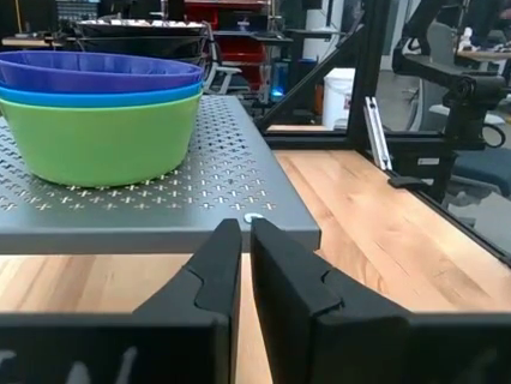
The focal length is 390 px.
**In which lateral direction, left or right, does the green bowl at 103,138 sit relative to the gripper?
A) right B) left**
B)

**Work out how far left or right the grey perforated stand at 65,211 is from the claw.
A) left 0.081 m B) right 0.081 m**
A)

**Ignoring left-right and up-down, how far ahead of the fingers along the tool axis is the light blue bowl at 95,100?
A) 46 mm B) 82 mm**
B)

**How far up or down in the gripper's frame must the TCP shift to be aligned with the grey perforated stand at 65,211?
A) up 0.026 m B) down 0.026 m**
B)

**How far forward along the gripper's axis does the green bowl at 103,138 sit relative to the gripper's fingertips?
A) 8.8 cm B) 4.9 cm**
A)

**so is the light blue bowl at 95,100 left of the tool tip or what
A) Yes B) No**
A)

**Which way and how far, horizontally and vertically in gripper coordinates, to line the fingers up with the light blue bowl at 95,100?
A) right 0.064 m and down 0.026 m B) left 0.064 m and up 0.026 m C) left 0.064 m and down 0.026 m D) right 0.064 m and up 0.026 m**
B)

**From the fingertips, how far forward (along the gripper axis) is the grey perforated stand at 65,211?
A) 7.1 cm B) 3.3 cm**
A)

